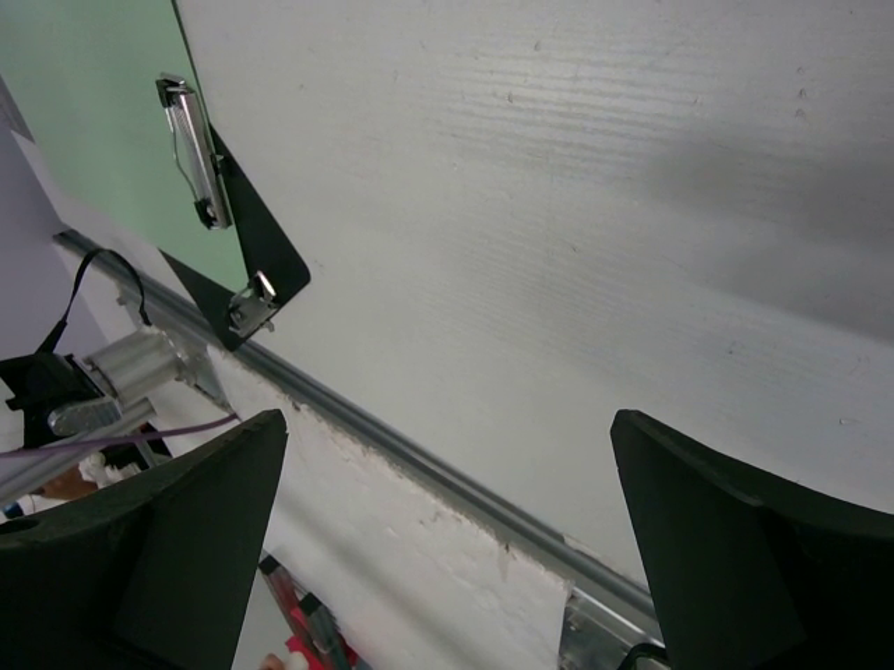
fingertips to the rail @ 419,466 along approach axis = 10.7 centimeters
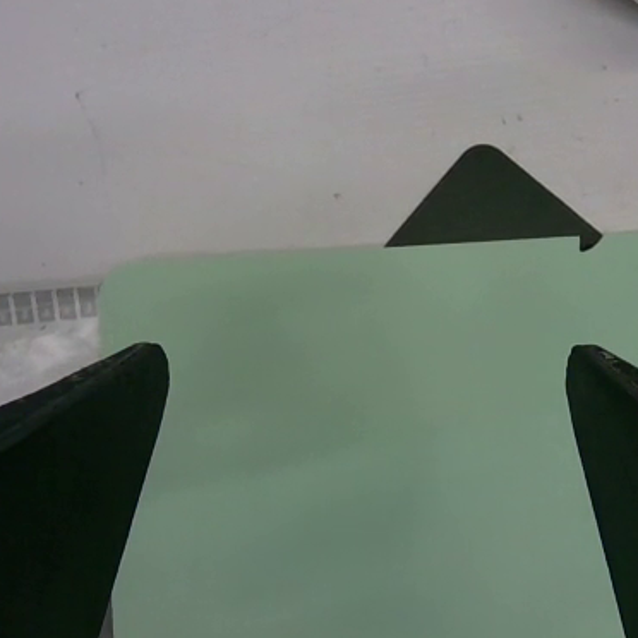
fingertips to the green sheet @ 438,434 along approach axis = 4.6 centimeters
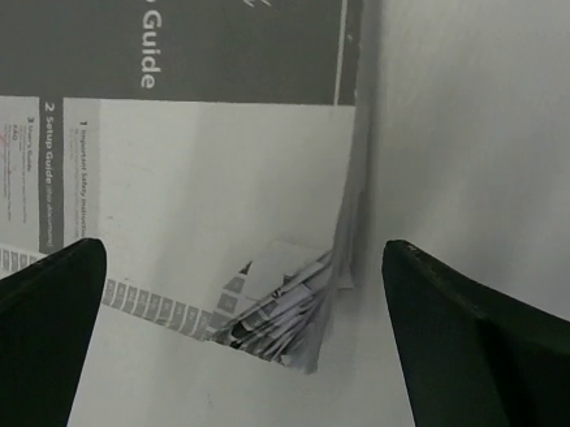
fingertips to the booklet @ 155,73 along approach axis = 10.6 centimeters
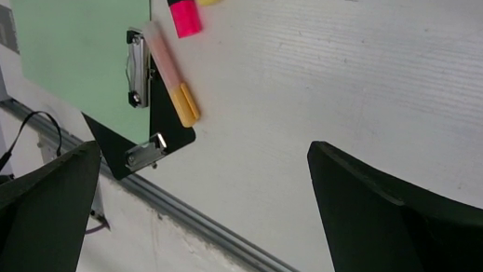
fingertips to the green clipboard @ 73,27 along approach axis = 31.4 centimeters
